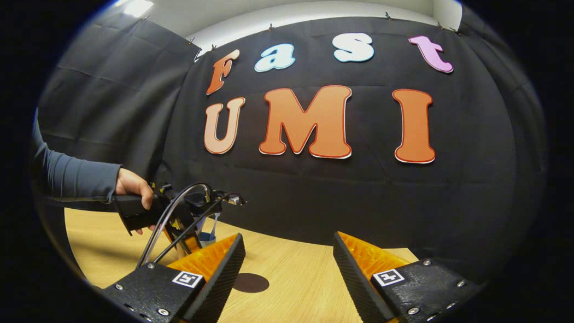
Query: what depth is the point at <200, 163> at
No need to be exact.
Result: Approximately 88 cm.
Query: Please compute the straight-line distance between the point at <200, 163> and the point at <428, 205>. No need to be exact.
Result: Around 104 cm, point to point.
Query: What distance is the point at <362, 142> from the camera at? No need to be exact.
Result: 51 cm from the camera.
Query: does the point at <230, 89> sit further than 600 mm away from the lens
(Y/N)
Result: Y
